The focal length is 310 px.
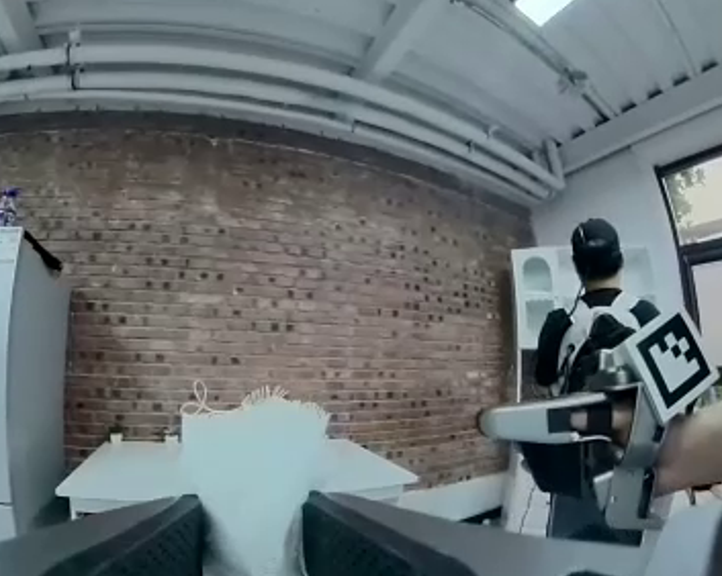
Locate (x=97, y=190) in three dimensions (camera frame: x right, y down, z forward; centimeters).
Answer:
(-124.8, -56.6, 117.5)

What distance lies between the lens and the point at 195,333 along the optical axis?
128.4 centimetres

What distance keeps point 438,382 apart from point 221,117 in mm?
2080

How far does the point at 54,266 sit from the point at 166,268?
1.772ft

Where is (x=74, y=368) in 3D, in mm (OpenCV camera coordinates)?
(-1251, 319, 946)

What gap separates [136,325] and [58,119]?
1332mm

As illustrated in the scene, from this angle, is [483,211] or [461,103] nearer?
[461,103]

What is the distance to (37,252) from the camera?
2.173 ft

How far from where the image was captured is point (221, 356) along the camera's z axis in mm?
1328

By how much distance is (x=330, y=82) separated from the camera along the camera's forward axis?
4.968 ft

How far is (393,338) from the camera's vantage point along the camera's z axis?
1.865 m

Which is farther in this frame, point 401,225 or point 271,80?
point 401,225

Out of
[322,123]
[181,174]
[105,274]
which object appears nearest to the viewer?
[105,274]

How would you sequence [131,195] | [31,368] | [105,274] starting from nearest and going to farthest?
[31,368], [105,274], [131,195]

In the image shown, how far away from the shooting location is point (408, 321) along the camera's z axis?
1.944 meters

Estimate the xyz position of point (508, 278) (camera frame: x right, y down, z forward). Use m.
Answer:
(1.184, -0.098, 2.584)

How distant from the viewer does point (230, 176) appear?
156.0cm

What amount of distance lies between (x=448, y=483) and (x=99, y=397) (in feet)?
7.205

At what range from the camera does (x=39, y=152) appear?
1.045 metres

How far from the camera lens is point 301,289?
1622mm

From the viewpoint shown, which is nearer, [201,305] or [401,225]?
[201,305]

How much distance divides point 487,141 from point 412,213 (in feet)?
2.283

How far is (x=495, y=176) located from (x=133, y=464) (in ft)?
9.712
